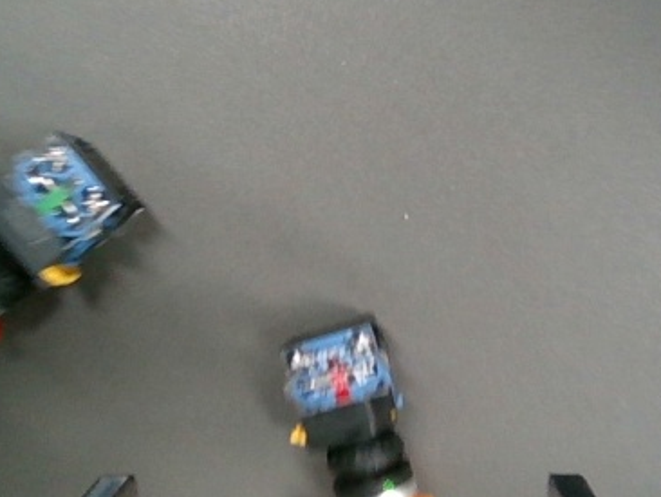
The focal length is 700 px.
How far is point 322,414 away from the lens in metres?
0.238

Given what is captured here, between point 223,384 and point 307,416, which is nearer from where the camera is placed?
point 307,416

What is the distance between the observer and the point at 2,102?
269mm

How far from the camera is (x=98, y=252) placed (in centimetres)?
27.0

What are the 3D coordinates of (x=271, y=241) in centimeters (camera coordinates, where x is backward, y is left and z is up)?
(-26.4, 2.2, 0.3)

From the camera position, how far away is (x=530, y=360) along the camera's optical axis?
0.852 ft

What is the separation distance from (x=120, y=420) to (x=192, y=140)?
4.36 inches

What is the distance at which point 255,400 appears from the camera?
0.882 ft

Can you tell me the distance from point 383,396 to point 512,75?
12.5cm

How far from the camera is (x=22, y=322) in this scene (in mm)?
273

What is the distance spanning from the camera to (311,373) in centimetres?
23.8

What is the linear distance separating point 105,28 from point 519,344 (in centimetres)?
19.4

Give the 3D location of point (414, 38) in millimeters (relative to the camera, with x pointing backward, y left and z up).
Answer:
(-256, -31, 77)

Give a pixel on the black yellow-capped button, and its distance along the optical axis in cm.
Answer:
(362,441), 23.9 cm

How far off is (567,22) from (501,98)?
3.7cm

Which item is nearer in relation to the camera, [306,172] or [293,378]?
[293,378]

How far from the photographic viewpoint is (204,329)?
0.881ft
